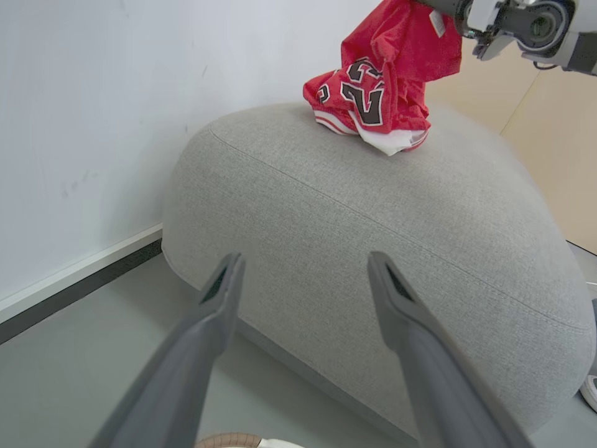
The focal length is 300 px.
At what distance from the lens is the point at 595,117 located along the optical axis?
1.192m

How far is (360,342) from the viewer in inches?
13.59

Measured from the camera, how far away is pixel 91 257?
19.07 inches

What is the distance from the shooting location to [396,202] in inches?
13.45

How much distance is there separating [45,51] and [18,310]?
0.334m

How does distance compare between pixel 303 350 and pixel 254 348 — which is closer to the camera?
pixel 303 350

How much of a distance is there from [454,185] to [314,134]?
0.192 meters

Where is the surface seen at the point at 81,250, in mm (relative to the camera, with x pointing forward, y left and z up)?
(465, 340, -41)

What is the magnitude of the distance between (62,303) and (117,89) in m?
0.338

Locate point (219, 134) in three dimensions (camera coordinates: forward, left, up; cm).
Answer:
(39.0, 10.1, 11.3)

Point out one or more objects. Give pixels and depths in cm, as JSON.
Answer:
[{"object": "jersey", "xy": [378, 93], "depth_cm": 36.9}, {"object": "seat", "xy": [398, 249], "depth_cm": 31.6}]

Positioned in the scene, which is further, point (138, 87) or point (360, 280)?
point (138, 87)

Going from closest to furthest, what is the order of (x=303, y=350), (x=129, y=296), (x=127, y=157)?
(x=303, y=350) → (x=127, y=157) → (x=129, y=296)

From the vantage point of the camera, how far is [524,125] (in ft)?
4.370

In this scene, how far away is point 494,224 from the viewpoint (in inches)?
13.66

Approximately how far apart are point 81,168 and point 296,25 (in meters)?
0.528

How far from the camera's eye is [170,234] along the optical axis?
1.433ft

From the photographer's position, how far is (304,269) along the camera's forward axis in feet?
1.138
